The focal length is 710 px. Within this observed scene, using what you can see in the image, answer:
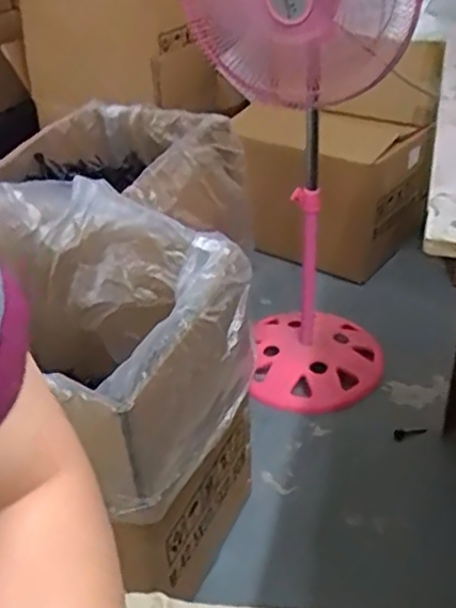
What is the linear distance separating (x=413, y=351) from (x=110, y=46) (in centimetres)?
107.1

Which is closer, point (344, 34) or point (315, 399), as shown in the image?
point (344, 34)

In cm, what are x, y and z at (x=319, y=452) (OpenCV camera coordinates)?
(16.3, 26.3, 124.0)

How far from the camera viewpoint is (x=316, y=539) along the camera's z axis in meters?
1.113

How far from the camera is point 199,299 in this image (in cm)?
81.3

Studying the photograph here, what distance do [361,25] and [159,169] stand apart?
1.277 ft

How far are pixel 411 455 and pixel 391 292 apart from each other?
568mm

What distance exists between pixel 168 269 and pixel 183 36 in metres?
1.049

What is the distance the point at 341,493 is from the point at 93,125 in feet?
2.831

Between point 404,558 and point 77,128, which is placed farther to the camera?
point 77,128

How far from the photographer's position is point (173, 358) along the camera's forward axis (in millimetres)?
740

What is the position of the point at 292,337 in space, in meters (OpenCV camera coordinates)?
(0.134, 0.069, 1.467)

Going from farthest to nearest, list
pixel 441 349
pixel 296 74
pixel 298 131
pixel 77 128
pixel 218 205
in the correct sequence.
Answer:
pixel 298 131
pixel 441 349
pixel 77 128
pixel 218 205
pixel 296 74

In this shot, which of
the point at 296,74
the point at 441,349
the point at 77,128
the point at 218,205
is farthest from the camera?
the point at 441,349

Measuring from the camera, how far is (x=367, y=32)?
1100 millimetres

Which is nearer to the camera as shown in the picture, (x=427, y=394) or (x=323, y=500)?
(x=323, y=500)

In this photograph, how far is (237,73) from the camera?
1.110 metres

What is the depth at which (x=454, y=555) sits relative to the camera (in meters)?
1.071

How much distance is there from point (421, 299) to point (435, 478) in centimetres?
58.3

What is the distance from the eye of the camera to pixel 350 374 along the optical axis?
1358mm

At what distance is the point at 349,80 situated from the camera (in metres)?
1.244

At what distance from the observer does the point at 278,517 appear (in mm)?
1142

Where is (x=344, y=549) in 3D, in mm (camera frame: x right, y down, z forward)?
(183, 386, 1095)
